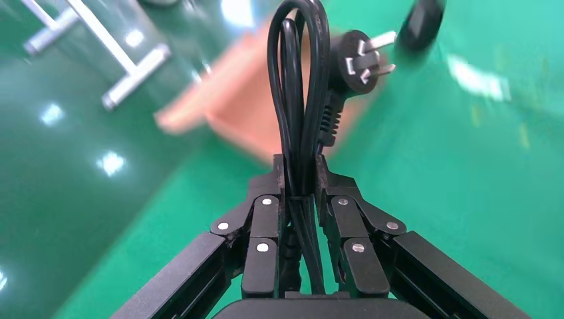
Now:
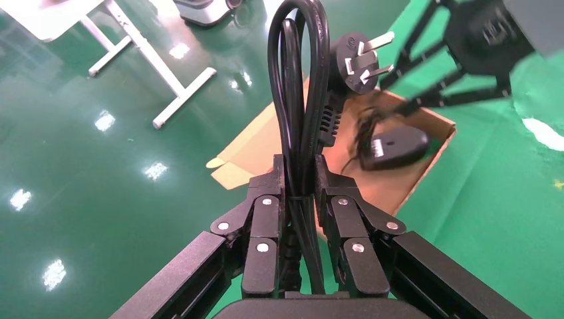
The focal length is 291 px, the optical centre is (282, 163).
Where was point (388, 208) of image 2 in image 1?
hidden
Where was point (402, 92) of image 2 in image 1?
hidden
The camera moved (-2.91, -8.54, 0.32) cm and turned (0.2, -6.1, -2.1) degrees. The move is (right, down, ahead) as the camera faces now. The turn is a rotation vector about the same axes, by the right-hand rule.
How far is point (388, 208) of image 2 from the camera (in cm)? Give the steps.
In image 1: hidden, so can't triangulate
Estimated depth ≈ 42.1 cm
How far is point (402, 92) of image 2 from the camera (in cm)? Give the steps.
In image 1: hidden, so can't triangulate
Estimated depth ≈ 51.0 cm
